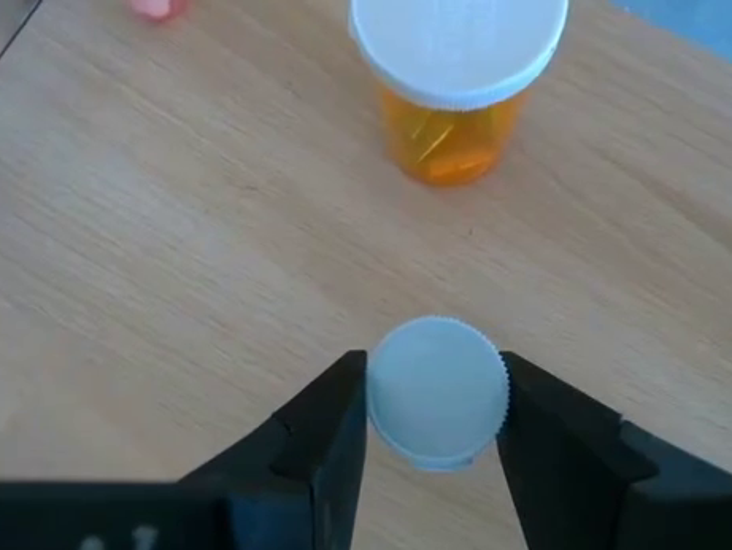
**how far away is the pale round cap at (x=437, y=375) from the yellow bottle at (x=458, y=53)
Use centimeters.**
Roughly 6 centimeters.

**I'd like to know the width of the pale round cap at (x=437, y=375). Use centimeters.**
Roughly 3 centimeters.

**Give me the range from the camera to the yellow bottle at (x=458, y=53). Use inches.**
Roughly 4 inches.

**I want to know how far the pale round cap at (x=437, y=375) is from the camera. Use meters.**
Roughly 0.09 meters.

